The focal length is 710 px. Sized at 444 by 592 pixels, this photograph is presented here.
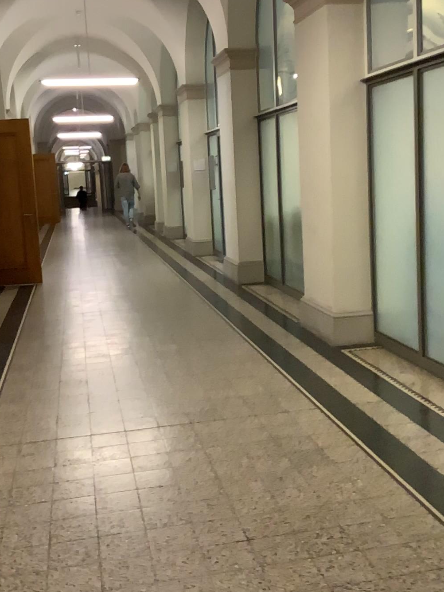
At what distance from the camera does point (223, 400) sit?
467 cm

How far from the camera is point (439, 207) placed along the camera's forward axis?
483 centimetres

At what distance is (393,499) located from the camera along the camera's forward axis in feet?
10.6

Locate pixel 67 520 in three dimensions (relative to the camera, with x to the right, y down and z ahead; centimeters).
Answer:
(-68, 98, 318)

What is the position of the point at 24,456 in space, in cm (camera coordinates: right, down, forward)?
(-106, 86, 386)

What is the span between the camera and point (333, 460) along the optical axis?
3.70 meters

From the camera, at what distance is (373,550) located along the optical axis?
285cm

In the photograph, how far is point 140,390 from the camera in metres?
4.88

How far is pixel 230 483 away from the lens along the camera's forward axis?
11.4ft

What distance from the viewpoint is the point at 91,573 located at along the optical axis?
2.77 m

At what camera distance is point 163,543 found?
2.96 m
